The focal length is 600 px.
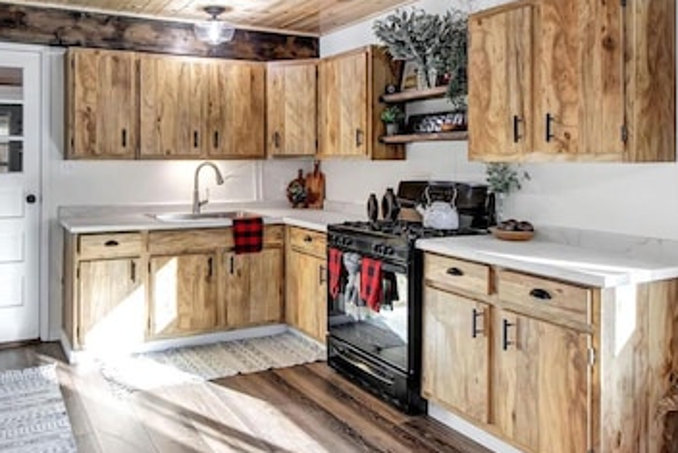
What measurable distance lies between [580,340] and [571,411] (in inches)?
11.7

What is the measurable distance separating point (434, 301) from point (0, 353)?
9.92ft

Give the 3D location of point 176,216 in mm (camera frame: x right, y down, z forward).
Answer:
(-1274, -77, 4536)

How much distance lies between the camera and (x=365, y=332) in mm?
3718

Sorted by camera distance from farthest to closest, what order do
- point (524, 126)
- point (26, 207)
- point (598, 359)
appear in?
1. point (26, 207)
2. point (524, 126)
3. point (598, 359)

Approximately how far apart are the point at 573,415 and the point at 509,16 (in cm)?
185

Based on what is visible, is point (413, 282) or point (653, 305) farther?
point (413, 282)

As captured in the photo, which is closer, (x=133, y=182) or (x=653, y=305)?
(x=653, y=305)

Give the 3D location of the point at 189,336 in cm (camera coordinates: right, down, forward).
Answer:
(-109, 78, 431)

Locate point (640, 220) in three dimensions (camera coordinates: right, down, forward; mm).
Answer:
(1359, -44, 2976)

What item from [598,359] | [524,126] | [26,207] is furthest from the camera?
[26,207]

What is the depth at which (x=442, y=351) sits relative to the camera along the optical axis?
3.22 m

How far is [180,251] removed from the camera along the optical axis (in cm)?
418

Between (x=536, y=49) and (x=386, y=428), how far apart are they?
203 cm

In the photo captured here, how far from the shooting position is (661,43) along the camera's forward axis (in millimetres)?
2706

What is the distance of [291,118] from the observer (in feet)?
15.4

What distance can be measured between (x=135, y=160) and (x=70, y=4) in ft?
4.07

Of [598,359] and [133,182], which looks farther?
[133,182]

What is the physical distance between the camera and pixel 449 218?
3619 millimetres

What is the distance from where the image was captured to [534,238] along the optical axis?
11.1 feet

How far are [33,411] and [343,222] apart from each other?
2203 millimetres

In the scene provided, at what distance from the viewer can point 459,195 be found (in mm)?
3769

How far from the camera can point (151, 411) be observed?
3.28 meters
